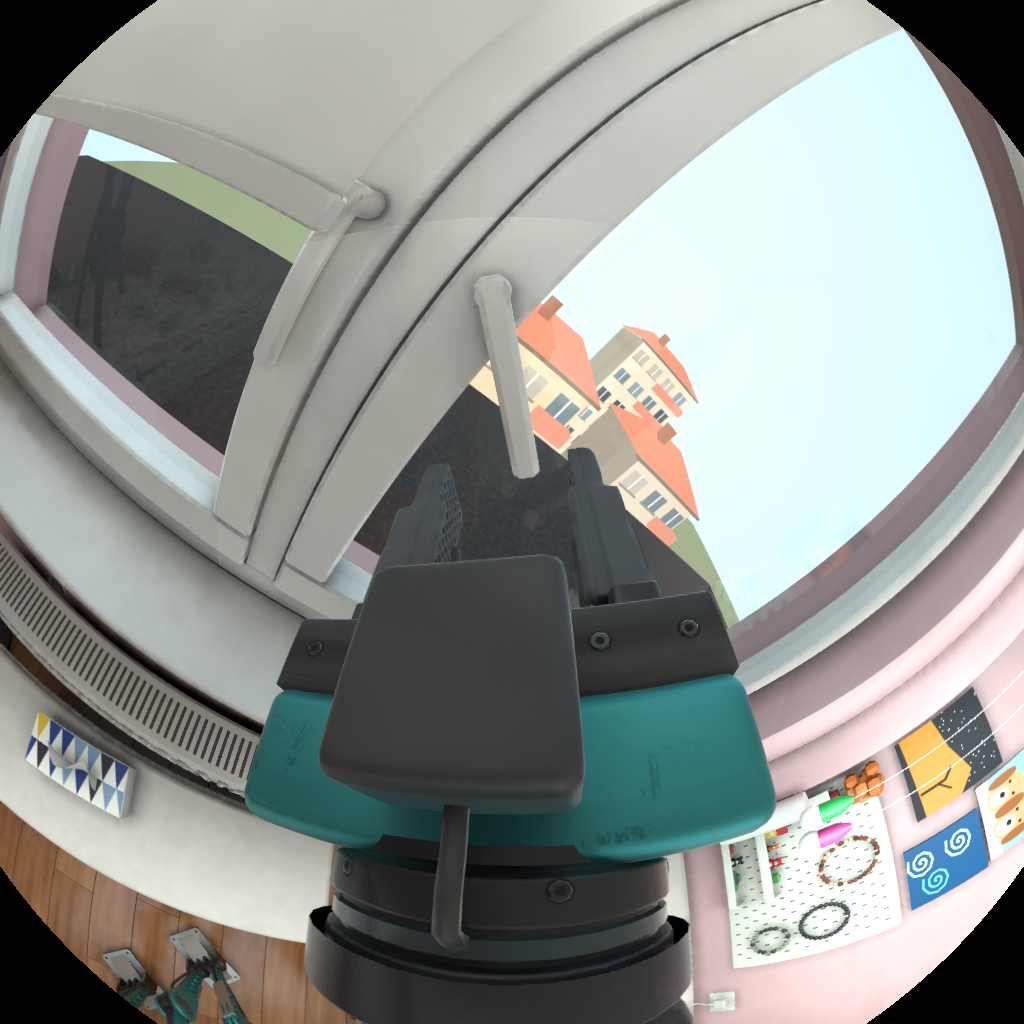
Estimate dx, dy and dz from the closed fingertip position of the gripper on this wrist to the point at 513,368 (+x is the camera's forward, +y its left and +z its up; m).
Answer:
(0.026, -0.001, 0.062)

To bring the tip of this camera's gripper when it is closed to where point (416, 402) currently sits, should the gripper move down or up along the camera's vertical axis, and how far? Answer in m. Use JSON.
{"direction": "up", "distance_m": 0.060}

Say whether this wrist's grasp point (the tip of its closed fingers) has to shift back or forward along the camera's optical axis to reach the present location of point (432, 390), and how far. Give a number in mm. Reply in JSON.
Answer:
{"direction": "forward", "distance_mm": 72}

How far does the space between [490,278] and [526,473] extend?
0.371 feet

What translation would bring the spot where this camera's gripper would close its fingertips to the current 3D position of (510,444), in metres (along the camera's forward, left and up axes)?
(0.055, 0.001, 0.027)

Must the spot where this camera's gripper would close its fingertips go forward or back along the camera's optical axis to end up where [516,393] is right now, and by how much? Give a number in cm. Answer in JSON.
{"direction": "forward", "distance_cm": 3.5}

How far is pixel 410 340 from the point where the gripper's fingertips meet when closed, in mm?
125

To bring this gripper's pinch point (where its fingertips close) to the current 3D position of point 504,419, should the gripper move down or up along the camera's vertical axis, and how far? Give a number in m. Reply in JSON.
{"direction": "up", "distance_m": 0.039}

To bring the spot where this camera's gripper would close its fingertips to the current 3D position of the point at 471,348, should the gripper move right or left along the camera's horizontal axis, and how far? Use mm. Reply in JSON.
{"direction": "left", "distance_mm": 25}

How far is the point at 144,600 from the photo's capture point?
25.9cm

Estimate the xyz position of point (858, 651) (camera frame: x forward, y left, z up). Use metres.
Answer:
(0.422, -0.603, -0.243)

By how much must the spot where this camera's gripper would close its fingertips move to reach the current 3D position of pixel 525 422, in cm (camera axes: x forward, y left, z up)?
(4.6, -0.8, 3.8)

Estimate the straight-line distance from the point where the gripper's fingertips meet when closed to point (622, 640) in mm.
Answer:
101

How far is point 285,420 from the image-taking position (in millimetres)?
240

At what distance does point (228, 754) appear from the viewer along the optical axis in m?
0.336

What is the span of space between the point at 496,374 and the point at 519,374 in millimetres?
12

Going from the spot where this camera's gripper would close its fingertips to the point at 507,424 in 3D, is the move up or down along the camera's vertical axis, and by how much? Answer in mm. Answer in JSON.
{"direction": "up", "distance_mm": 37}

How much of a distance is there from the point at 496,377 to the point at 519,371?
0.013 metres

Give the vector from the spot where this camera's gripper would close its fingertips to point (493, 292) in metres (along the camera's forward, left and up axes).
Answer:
(0.002, 0.009, 0.094)

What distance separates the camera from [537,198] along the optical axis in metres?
0.156
